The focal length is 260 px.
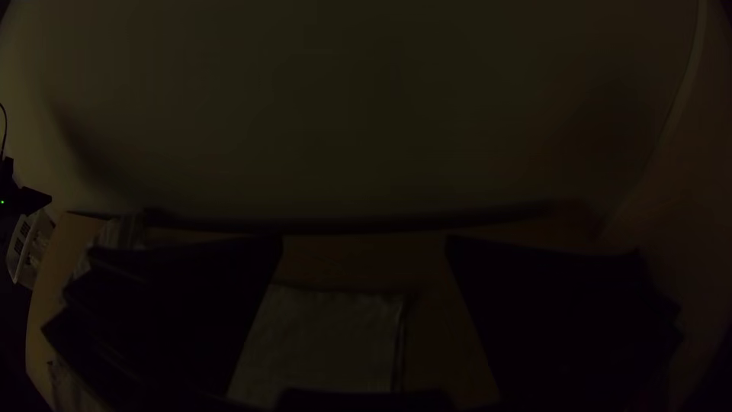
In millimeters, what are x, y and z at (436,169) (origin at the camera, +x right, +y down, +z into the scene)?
(79, -5, 282)

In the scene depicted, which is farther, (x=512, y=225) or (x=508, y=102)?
(x=512, y=225)

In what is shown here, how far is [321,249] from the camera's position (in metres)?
0.29

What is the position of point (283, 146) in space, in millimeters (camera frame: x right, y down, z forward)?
(-83, -28, 257)

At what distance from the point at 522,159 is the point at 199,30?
363mm

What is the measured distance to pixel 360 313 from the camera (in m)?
0.23

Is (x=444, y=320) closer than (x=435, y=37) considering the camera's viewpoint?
No

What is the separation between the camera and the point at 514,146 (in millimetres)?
260

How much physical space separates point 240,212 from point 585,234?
0.48 metres

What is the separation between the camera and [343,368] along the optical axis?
19.4 cm

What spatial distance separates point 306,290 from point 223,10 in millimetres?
279

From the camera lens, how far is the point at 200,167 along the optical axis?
10.87 inches

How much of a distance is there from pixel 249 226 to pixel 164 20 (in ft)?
0.91

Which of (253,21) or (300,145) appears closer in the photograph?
(253,21)

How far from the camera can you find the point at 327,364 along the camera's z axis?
0.649ft

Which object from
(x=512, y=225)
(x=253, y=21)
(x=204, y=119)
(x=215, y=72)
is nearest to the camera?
(x=253, y=21)

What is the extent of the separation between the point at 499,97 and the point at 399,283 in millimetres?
212

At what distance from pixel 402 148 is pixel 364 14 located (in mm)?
136

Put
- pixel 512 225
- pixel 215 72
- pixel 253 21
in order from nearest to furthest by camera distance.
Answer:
pixel 253 21 < pixel 215 72 < pixel 512 225

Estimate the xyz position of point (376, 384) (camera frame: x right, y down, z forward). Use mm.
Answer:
(11, 192, 181)

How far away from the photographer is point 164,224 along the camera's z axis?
12.93 inches

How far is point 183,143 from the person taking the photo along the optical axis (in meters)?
0.25

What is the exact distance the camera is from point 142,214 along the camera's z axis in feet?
1.12
